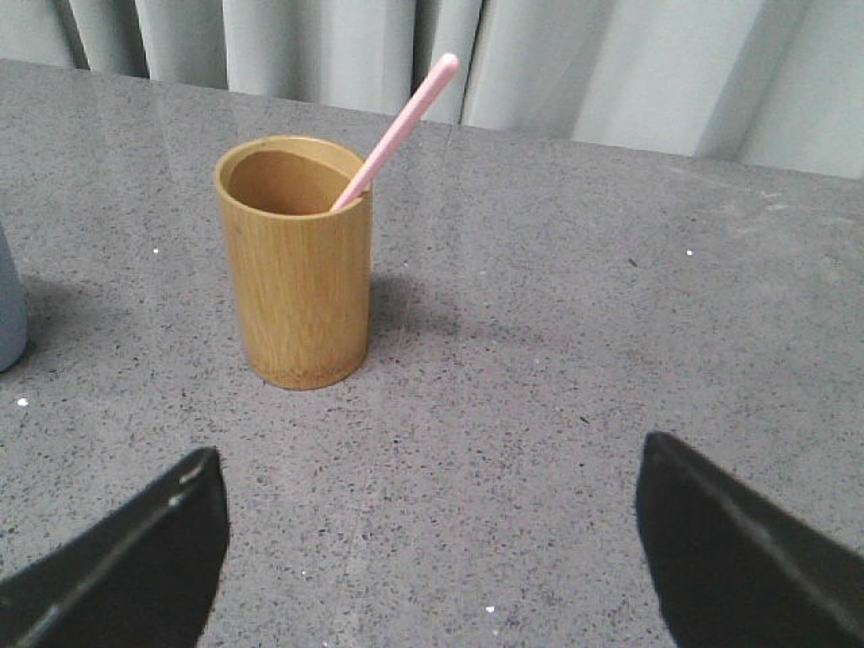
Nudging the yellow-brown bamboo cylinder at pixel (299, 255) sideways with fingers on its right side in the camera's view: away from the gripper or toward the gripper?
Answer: away from the gripper
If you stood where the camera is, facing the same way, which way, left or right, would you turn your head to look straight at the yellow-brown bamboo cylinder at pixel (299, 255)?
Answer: left
